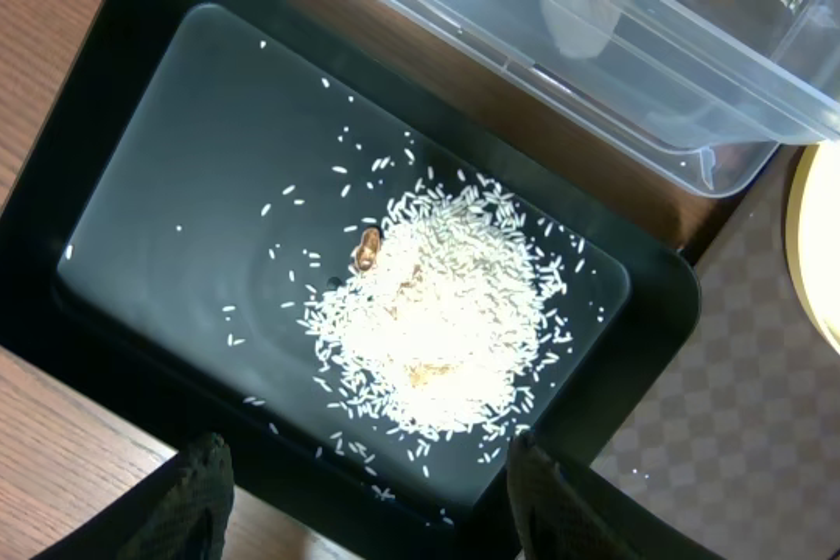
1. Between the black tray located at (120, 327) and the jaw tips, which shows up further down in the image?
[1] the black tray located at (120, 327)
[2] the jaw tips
[2]
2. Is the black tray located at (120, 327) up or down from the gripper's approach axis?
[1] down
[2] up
[1]
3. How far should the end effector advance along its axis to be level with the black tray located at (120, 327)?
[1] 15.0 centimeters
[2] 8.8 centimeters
[1]
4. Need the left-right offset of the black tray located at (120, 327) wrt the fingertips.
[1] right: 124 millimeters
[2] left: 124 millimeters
[2]
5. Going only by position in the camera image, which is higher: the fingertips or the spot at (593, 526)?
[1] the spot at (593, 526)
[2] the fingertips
[2]
